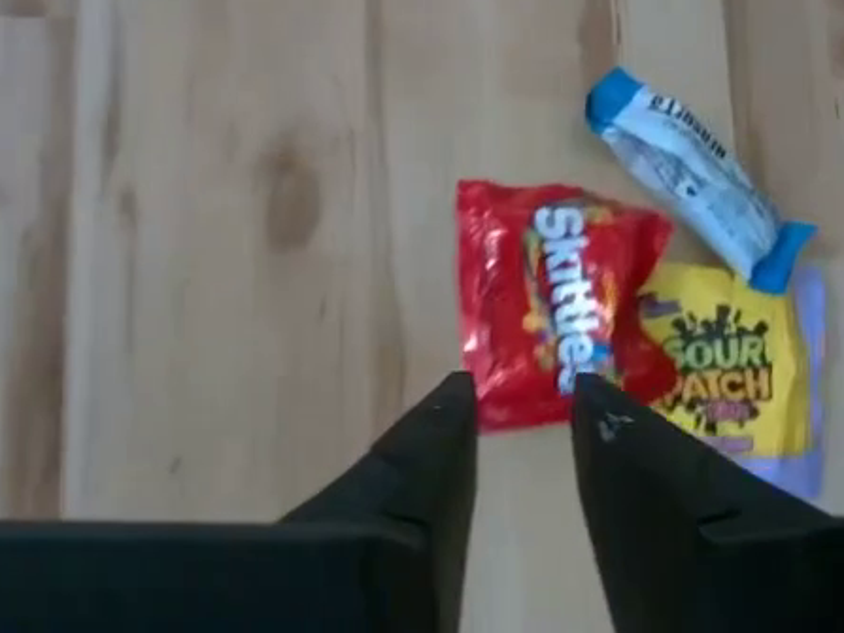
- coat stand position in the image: coat stand not found
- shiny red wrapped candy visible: 1
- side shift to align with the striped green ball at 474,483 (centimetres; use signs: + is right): not found
